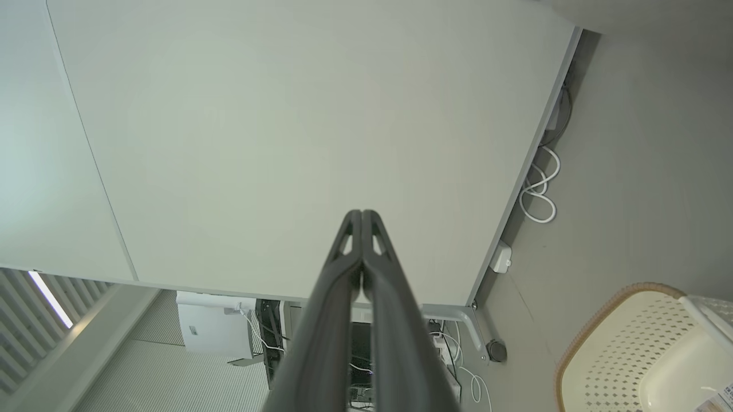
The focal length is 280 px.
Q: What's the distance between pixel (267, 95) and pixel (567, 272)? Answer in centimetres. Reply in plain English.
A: The vector from pixel (267, 95) to pixel (567, 272) has a length of 82.0 centimetres.
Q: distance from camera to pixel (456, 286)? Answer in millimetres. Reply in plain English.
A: Looking through the camera, pixel (456, 286) is about 967 millimetres away.
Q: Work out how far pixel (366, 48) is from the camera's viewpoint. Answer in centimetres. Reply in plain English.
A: Pixel (366, 48) appears at a camera distance of 60.0 centimetres.
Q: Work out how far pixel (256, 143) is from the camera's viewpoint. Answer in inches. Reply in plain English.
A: From where the picture was taken, pixel (256, 143) is about 27.8 inches away.
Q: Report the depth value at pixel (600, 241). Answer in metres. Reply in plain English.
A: Pixel (600, 241) has a depth from the camera of 0.571 metres.
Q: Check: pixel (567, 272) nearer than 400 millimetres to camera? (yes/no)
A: No.
